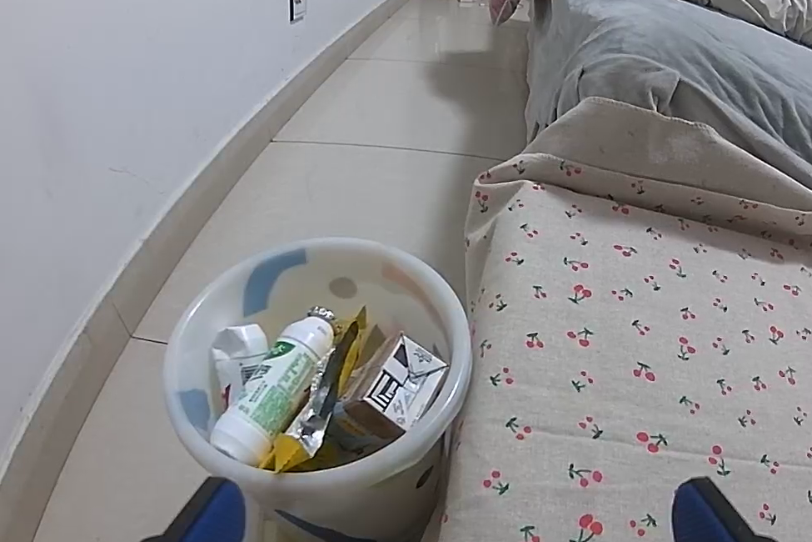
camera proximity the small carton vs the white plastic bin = The small carton.
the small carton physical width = 4.0 cm.
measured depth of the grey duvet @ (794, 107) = 34.4 cm.
